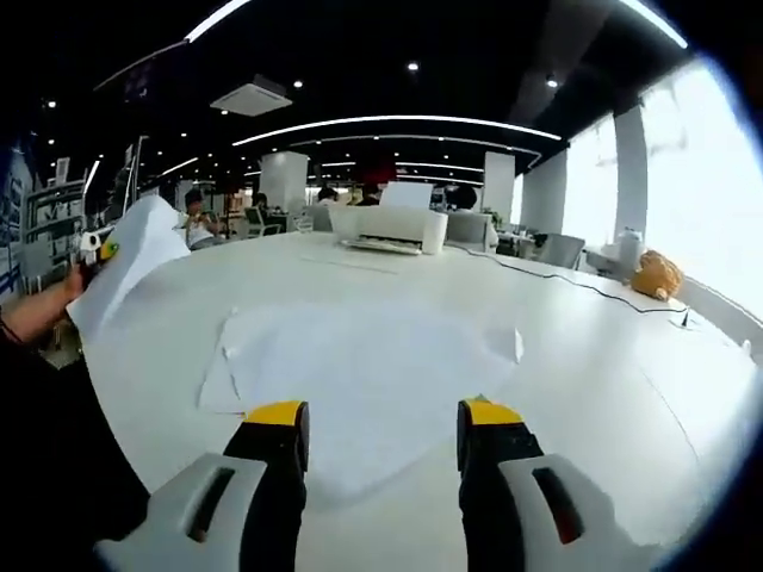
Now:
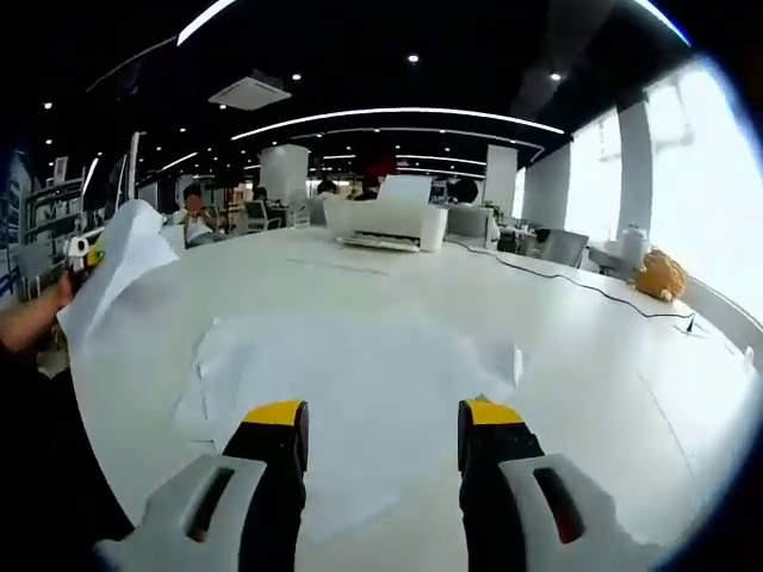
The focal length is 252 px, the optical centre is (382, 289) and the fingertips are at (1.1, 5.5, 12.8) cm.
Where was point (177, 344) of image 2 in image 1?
[194, 334]
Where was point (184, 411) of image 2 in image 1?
[210, 391]
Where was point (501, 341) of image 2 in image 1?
[502, 329]
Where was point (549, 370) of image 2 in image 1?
[546, 360]
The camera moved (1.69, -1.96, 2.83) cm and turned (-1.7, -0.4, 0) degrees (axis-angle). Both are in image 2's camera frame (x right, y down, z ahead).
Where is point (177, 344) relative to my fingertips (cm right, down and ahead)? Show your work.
Same point in image 1: (194, 334)
Lens distortion: too large to triangulate
Depth by eye: about 21.9 cm
Right of the camera: about -24.2 cm
Down from the camera: about 6.5 cm
Offset = (right, down, depth) - fingertips = (-24.2, 6.5, 21.9) - (1.1, 5.5, 12.8) = (-25.3, 1.0, 9.1) cm
If I closed now, would that point be between the fingertips? no
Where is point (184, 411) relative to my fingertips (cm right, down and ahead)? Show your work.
Same point in image 1: (210, 391)
Lens distortion: too large to triangulate
Depth by eye: about 13.9 cm
Right of the camera: about -16.1 cm
Down from the camera: about 9.9 cm
Offset = (right, down, depth) - fingertips = (-16.1, 9.9, 13.9) - (1.1, 5.5, 12.8) = (-17.2, 4.4, 1.1) cm
If I closed now, would that point be between the fingertips? no
